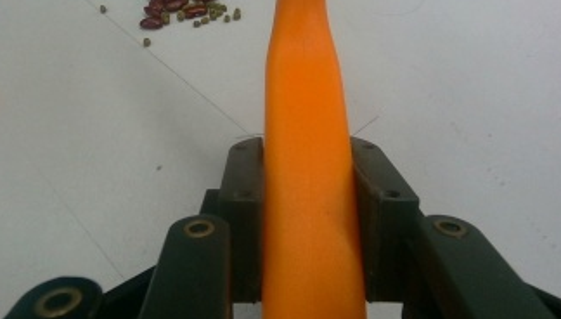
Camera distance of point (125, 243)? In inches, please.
6.8
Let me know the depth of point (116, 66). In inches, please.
8.9
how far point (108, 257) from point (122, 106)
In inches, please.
3.4
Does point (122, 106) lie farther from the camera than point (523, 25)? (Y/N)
N
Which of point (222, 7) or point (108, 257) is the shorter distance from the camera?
point (108, 257)
